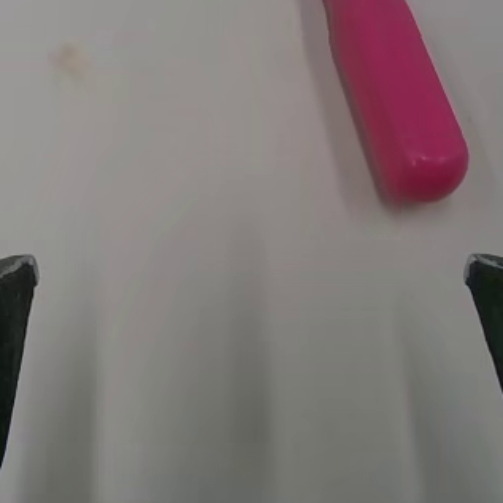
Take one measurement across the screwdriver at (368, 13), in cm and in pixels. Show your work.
Physical span ≈ 2.2 cm
Opposite edges: (328, 27), (405, 1)
Span in the image = √((405 - 328)² + (27 - 1)²) = 81 px
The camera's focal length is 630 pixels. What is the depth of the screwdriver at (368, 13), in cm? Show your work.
Depth = focal length × physical span / span in the image = 630 × 2.2 / 81 = 17.1 cm
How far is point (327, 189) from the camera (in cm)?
16.8
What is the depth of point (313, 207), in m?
0.165
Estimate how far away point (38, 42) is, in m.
0.179
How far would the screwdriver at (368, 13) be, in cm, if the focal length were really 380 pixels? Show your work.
Depth = focal length × physical span / span in the image = 380 × 2.2 / 81 = 10.3 cm
